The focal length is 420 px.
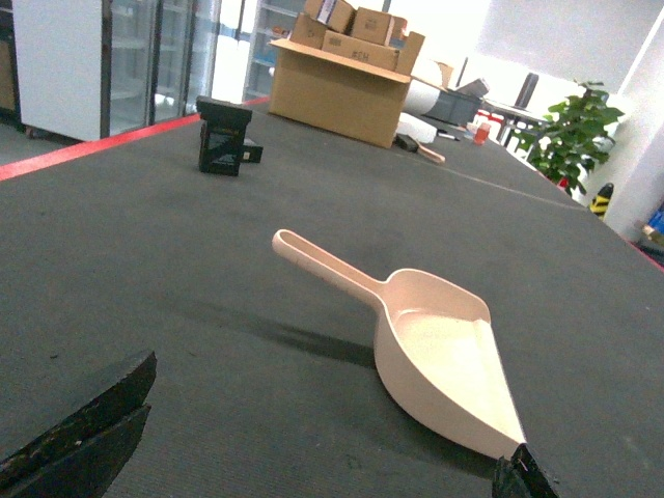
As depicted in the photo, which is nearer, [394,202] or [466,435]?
[466,435]

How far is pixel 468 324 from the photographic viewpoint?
531 millimetres

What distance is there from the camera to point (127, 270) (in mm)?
465

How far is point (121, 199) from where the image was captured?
0.613 metres

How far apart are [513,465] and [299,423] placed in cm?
27.4

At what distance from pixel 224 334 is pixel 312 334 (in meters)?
0.094

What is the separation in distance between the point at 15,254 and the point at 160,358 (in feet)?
0.735

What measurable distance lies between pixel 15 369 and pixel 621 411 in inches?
23.47

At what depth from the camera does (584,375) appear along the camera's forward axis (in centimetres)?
53.1

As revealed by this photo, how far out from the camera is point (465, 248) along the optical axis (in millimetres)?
822

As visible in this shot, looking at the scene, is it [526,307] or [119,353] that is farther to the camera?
[526,307]

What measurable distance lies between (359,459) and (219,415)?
11.4cm

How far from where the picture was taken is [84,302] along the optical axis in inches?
15.83

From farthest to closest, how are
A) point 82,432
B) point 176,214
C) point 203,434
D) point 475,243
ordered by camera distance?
point 475,243, point 176,214, point 203,434, point 82,432

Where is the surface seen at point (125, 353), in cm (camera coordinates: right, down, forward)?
(-18.5, 8.1, 35.7)

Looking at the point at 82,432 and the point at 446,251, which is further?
the point at 446,251

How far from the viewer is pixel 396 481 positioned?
0.311m

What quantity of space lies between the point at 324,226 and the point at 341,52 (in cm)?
95.3

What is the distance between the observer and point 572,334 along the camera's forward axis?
62.3cm

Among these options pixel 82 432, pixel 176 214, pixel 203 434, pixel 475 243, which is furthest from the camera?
pixel 475 243

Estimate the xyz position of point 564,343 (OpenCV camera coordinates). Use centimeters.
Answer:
(31.8, 12.1, 59.4)

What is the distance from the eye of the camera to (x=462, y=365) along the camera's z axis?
0.460 meters

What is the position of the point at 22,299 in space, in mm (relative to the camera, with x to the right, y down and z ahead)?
(-296, 37, 386)
